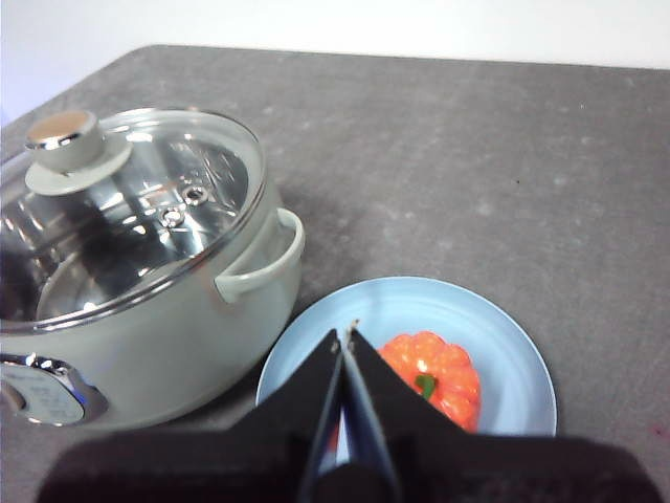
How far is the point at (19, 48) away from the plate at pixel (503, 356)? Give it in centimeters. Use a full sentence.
In the real scene, the point at (19, 48) and the plate at pixel (503, 356) are separated by 133.0 cm, point to point.
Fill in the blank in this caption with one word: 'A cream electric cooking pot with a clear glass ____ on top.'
Lid
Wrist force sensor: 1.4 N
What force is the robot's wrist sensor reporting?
The wrist sensor is reporting a force of 1.4 N.
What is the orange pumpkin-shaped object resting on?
A light blue plate
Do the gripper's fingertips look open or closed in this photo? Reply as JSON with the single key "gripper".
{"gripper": "closed"}
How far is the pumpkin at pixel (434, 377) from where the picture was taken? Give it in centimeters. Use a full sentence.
The distance from the camera to the pumpkin at pixel (434, 377) comes out to 28.9 cm.
